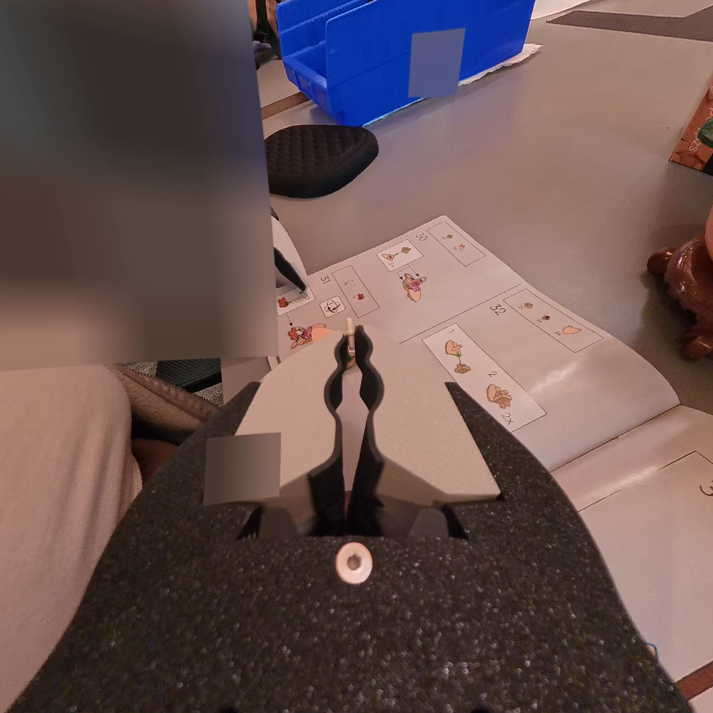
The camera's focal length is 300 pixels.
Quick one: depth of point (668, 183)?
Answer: Depth: 21.5 cm.
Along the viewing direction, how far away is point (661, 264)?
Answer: It's about 16.9 cm away.
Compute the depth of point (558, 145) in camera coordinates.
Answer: Around 27.3 cm.
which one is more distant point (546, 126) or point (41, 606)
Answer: Point (546, 126) sits farther back.
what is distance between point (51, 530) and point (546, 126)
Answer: I get 46.1 cm.
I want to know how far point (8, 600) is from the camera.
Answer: 9.6 cm, roughly.
